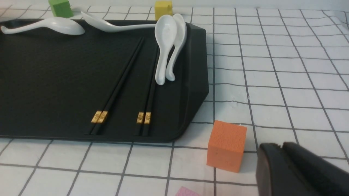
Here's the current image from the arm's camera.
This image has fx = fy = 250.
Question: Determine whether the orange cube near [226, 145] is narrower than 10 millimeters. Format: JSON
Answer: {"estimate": false}

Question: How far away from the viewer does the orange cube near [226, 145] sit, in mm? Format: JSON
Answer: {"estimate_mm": 232}

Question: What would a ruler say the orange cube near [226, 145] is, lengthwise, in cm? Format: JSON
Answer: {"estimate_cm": 4.6}

